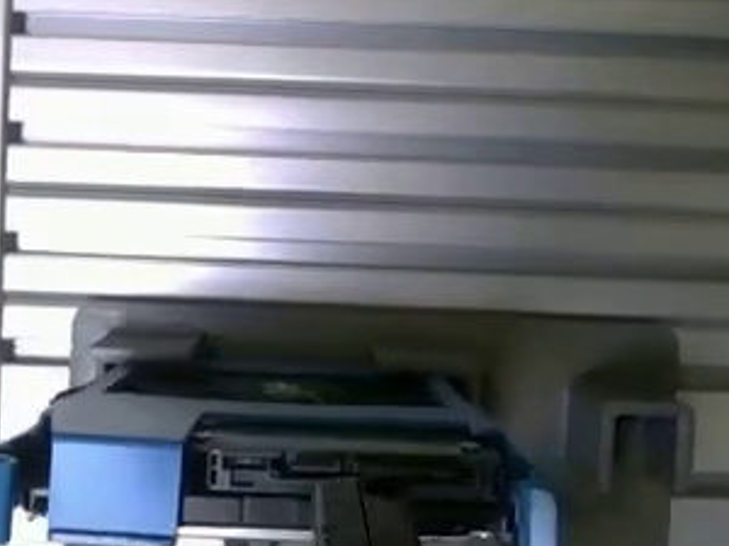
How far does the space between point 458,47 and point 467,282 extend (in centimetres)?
8.5

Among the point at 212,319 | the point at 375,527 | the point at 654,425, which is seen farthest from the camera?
the point at 212,319

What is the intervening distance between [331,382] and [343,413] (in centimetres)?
9.3

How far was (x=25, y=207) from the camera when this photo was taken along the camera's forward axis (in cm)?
33.8

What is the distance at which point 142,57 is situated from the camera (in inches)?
13.23

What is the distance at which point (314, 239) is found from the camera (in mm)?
345

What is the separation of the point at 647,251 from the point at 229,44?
0.17m

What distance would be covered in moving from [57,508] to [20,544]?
18.4cm

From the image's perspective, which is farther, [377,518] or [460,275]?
[460,275]

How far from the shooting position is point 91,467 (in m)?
0.19

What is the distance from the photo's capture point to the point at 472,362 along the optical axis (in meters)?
0.34

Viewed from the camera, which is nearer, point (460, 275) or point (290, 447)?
point (290, 447)

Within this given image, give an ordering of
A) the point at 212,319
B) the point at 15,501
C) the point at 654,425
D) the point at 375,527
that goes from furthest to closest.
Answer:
the point at 212,319 → the point at 654,425 → the point at 15,501 → the point at 375,527

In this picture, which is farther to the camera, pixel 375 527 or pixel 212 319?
pixel 212 319

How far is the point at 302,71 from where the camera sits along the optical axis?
34.0cm

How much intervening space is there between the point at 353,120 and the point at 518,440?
0.424 feet

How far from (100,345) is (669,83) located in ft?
0.72

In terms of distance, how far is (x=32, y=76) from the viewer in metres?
0.34

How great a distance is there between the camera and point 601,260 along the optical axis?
35.3cm

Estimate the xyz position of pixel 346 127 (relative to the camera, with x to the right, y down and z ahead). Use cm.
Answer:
(-0.7, -5.3, 34.3)

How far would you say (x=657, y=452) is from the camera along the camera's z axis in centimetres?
32.6

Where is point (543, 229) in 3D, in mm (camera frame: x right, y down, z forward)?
(64, -16, 350)

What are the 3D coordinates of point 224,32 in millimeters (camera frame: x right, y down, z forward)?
(-51, -87, 337)
